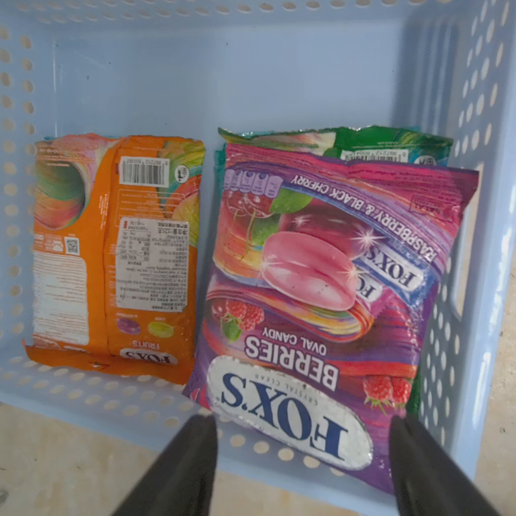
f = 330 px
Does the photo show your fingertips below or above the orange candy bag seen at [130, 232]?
below
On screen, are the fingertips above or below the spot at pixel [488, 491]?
above
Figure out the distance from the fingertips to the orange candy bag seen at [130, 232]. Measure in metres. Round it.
0.18
